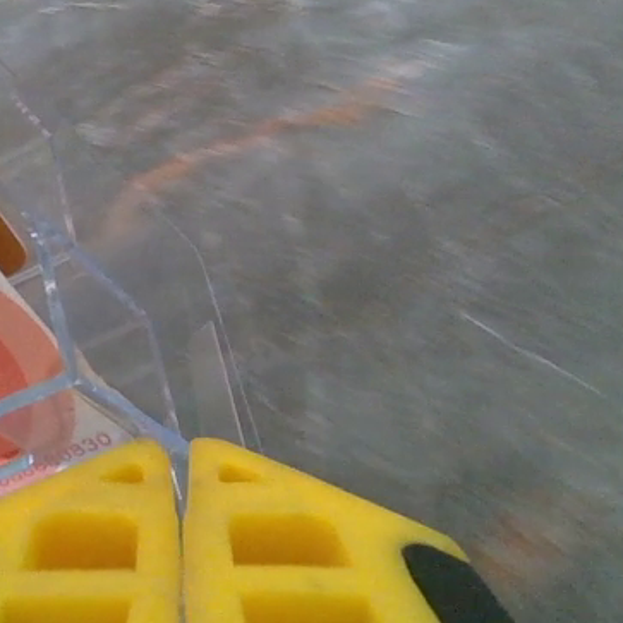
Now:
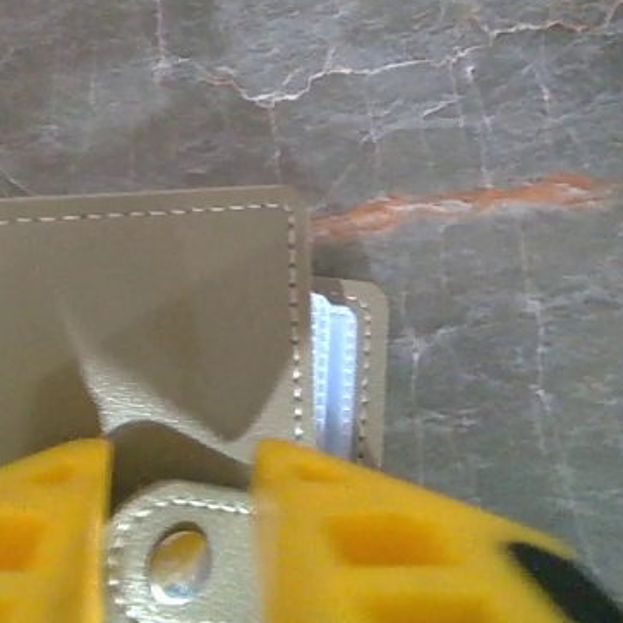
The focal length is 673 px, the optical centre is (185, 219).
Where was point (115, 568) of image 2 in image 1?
moved
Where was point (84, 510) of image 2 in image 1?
on the gripper
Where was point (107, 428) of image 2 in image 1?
moved
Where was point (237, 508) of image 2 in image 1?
moved
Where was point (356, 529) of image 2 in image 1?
on the gripper
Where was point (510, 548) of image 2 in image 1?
on the gripper
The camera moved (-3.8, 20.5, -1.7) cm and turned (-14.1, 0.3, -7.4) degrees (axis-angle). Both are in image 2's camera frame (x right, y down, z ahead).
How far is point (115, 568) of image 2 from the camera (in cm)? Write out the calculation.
In image 1: it moved, so can't triangulate
Estimated depth ≈ 8.5 cm
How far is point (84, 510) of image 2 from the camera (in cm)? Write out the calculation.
In image 1: it moves with the camera, so can't triangulate
Estimated depth ≈ 7.1 cm
